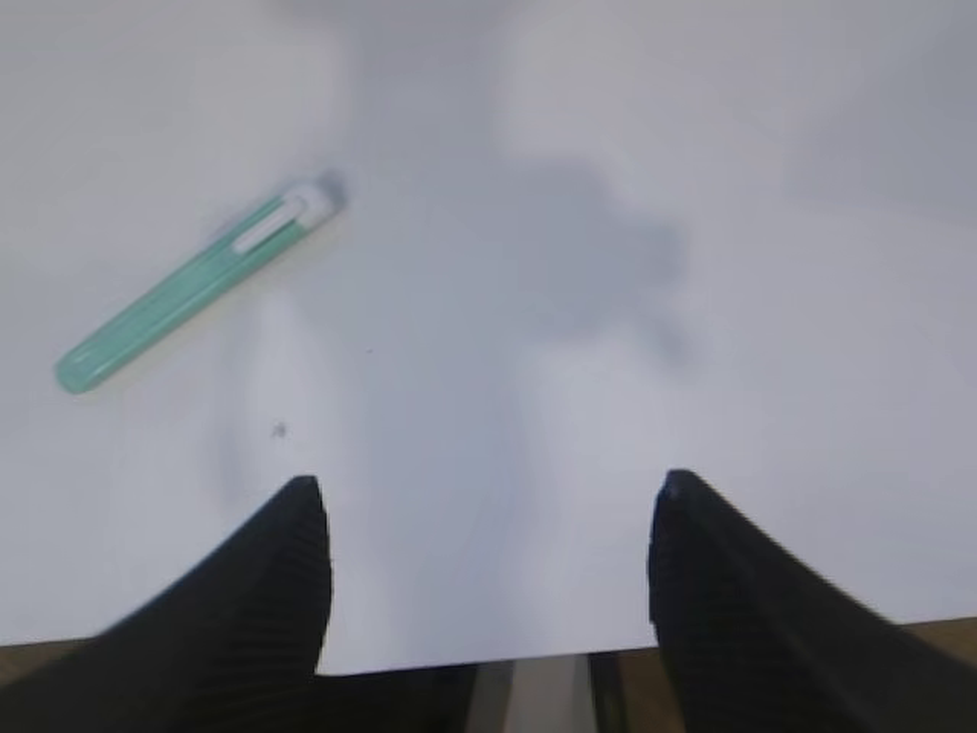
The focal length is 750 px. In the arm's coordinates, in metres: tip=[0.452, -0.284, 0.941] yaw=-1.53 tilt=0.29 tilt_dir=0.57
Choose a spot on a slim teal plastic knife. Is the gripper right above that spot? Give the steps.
Slim teal plastic knife: at (280, 222)
Where the gripper would land: (539, 338)
Offset right in the image ≈ -0.089 m
Offset up in the image ≈ 0.041 m
Image right, in the arm's axes = (cos(yaw), sin(yaw)) = (cos(-1.53), sin(-1.53)) = (0.041, -0.999)
Image up, in the arm's axes = (-sin(yaw), cos(yaw)) = (0.999, 0.041)
Move = offset right × image right + offset up × image up = -0.089 × (0.041, -0.999) + 0.041 × (0.999, 0.041) = (0.037, 0.091) m
Target = tip + move = (0.452, -0.284) + (0.037, 0.091) = (0.489, -0.193) m
Distance to move = √(0.037² + 0.091²) = 0.098 m
Lined up (within 0.02 m)? 0.098 ≥ 0.02, so no
